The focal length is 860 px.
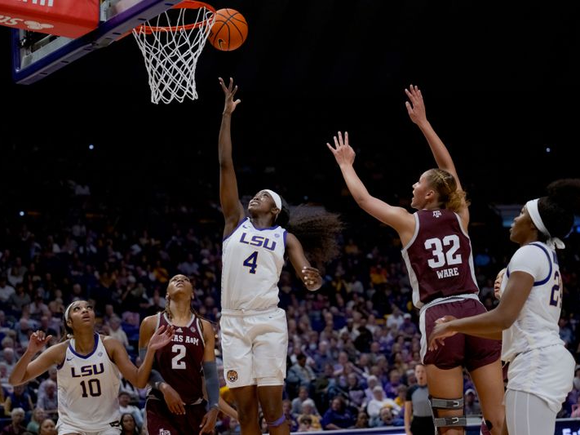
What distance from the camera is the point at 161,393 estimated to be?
22.0ft

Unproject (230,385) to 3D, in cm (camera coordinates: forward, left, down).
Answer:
(585, 41, 115)

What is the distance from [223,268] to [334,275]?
1189cm

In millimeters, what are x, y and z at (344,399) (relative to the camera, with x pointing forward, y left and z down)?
(12558, -803, 2671)

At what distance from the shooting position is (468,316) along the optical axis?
498cm

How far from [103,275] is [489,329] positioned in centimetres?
1193

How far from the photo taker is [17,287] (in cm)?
1429

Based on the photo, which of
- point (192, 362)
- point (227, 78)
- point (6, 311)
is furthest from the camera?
point (227, 78)

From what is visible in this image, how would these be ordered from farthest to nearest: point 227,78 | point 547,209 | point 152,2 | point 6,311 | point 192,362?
point 227,78, point 6,311, point 192,362, point 152,2, point 547,209

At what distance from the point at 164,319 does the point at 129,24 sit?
2360mm

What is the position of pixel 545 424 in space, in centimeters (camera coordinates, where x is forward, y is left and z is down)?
(414, -124, 100)

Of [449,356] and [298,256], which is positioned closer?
[449,356]

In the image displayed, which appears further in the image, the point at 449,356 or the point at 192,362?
the point at 192,362

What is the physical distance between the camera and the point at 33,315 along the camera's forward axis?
44.5ft

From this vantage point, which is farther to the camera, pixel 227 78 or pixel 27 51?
pixel 227 78

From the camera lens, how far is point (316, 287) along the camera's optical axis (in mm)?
5749

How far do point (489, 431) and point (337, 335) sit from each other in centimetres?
964

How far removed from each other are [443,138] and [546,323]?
1903 centimetres

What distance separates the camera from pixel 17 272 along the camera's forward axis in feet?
48.3

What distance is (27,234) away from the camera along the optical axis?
15.8 meters

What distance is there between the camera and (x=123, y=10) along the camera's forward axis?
6074mm

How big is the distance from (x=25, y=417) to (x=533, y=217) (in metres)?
7.98

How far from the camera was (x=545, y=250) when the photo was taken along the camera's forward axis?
4.33 m
